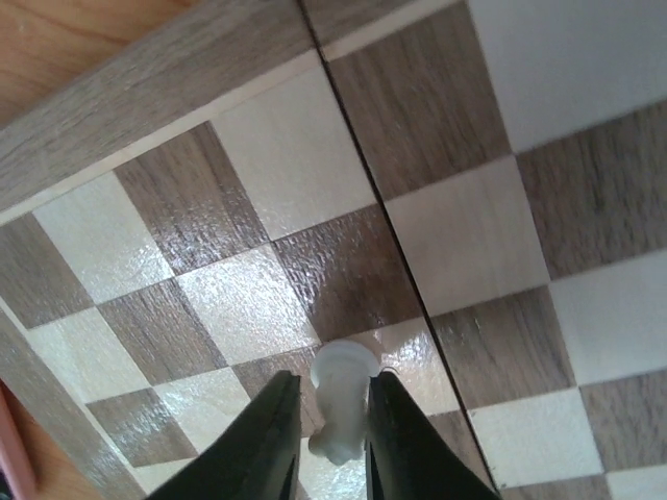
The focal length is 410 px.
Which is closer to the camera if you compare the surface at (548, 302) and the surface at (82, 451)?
The surface at (548, 302) sits closer.
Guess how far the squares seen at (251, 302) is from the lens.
Roughly 10.7cm.
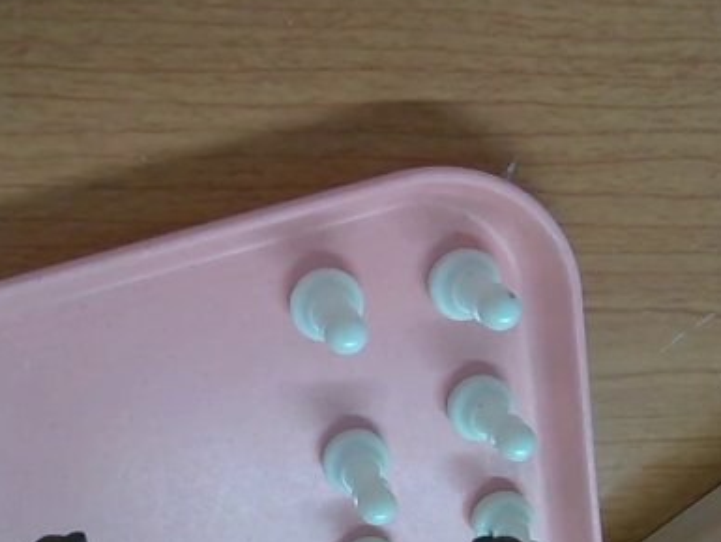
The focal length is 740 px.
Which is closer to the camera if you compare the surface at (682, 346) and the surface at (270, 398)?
The surface at (270, 398) sits closer.
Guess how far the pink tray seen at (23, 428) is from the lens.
Roughly 15.0cm.
